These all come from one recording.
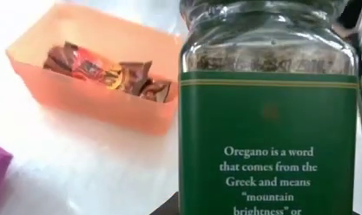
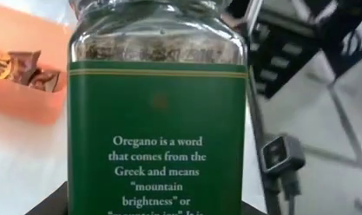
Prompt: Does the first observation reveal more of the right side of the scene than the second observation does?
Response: no

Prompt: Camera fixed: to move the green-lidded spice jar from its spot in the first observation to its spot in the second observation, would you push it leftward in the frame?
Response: yes

